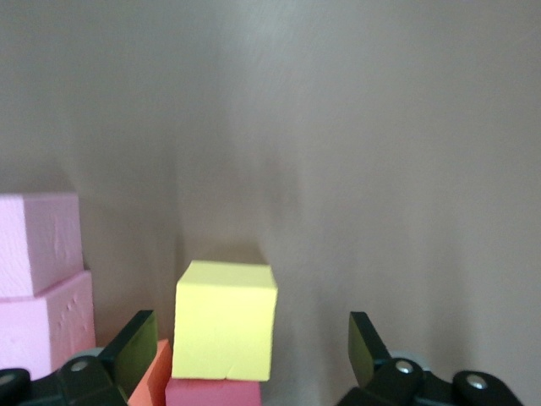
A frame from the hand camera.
One person says the red block at column 183, row 392 is left of the pale pink block at column 40, row 227 in the camera view; another says right. Which word did the mistaken person use: left or right?

Left.

Loading items starting from the right side of the image, is the pale pink block at column 40, row 227 loaded after or before the red block at column 183, row 392?

After.

Which has less clearance from the photo's bottom edge, the small matte yellow foam cube at column 226, row 300 or the pale pink block at column 40, row 227?

The small matte yellow foam cube.

